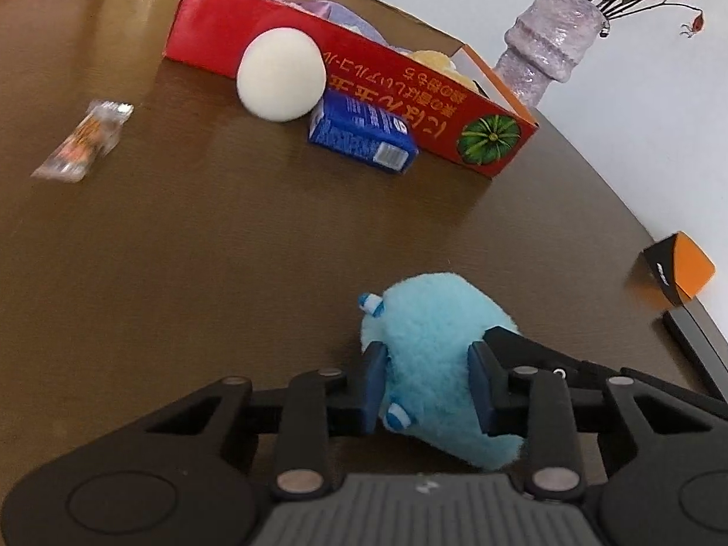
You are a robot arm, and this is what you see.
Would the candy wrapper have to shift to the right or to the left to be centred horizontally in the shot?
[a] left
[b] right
[b] right
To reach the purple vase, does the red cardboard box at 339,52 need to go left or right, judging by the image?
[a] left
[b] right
[b] right
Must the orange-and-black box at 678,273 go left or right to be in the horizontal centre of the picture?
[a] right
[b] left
[b] left
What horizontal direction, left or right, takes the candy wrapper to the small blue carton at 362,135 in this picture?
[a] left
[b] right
[b] right
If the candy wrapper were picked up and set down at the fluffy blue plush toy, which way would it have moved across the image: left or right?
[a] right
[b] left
[a] right
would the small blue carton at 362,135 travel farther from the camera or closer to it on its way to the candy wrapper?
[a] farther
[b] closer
[b] closer
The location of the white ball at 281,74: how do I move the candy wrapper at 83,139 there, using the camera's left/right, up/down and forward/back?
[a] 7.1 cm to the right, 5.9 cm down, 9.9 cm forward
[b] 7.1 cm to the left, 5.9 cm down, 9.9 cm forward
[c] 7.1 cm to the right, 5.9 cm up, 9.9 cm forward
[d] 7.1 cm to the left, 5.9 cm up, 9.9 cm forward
[c] 7.1 cm to the right, 5.9 cm up, 9.9 cm forward
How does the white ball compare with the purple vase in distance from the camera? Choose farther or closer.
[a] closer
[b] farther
[a] closer
